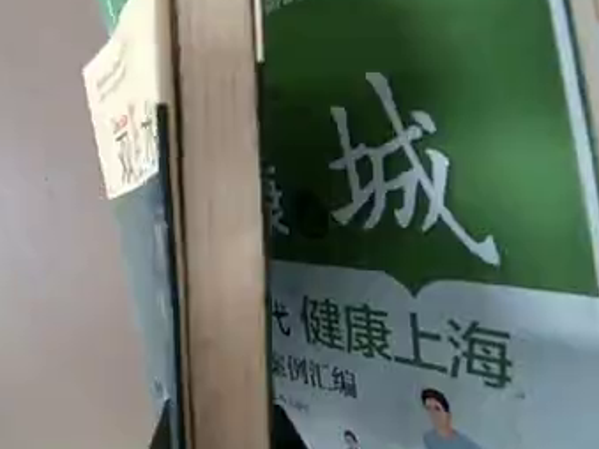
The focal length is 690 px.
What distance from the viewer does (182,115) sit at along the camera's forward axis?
0.097 m

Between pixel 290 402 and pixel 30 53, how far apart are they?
279 millimetres

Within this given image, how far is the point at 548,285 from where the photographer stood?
154 mm

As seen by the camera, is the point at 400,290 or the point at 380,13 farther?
the point at 400,290

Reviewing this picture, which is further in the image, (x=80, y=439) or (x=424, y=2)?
(x=80, y=439)

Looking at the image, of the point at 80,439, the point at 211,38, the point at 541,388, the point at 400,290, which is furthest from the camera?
the point at 80,439

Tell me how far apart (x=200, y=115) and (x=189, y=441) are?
0.049m

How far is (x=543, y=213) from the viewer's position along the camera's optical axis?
0.148 m

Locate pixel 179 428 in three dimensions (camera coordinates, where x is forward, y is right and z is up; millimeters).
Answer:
(106, -18, -31)

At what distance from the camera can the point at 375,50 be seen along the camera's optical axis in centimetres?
16.4

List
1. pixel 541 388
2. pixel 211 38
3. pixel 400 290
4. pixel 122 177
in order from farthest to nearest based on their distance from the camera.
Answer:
pixel 122 177 > pixel 400 290 > pixel 541 388 > pixel 211 38

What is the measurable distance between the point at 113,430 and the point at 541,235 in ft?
1.340

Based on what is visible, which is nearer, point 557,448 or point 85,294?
point 557,448

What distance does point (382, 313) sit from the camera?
0.638 ft

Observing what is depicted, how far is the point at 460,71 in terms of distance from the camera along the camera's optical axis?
5.90 inches

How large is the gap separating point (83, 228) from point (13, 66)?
11.5 centimetres

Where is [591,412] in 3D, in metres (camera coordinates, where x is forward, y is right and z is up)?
(0.158, 0.065, -0.042)

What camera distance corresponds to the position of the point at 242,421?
4.23 inches

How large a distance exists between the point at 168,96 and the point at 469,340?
4.34 inches

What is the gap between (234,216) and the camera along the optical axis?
10.1 centimetres

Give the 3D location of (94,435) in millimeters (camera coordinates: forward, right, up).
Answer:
(521, -156, -160)

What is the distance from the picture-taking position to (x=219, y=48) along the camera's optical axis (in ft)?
0.315

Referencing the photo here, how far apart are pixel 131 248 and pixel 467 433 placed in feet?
0.458
